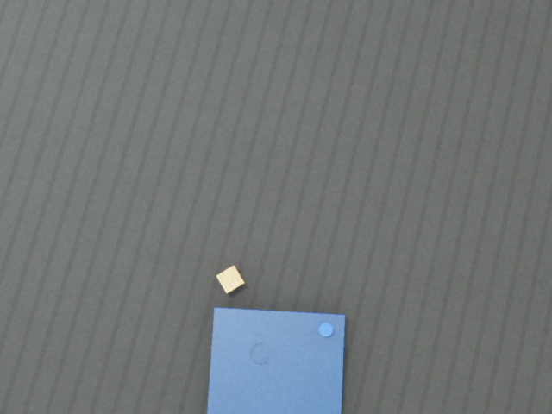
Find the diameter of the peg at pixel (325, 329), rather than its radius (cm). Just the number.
1.6
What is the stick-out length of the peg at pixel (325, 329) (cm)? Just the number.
0.8
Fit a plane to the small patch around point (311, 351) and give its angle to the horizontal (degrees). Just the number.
0
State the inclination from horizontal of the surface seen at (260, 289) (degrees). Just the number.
0
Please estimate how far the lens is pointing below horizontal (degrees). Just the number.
82
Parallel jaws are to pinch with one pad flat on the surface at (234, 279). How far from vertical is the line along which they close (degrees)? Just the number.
0
